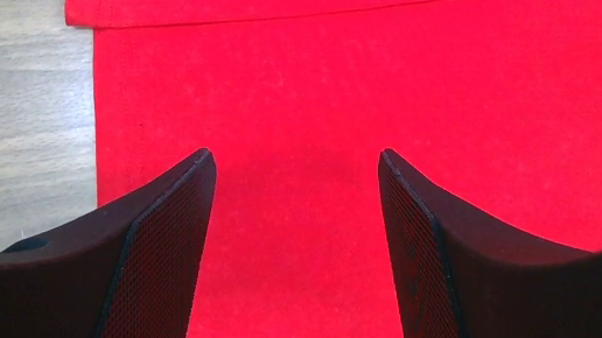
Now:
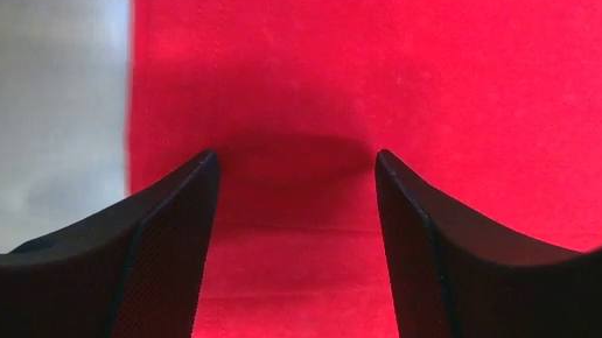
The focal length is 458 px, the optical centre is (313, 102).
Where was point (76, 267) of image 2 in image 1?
on the gripper
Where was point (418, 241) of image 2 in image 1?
on the gripper
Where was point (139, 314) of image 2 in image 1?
on the gripper
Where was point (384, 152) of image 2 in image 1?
on the gripper
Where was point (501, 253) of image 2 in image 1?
on the gripper
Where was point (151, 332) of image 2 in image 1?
on the gripper
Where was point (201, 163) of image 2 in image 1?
on the gripper
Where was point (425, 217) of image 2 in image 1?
on the gripper
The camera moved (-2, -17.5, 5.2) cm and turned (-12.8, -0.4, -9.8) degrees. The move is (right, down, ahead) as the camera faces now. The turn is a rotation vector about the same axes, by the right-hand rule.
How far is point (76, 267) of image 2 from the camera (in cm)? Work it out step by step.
Same point in image 1: it moves with the camera, so can't triangulate
Depth ≈ 6.2 cm
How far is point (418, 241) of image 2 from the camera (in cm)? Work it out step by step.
Same point in image 1: it moves with the camera, so can't triangulate
Depth ≈ 8.8 cm
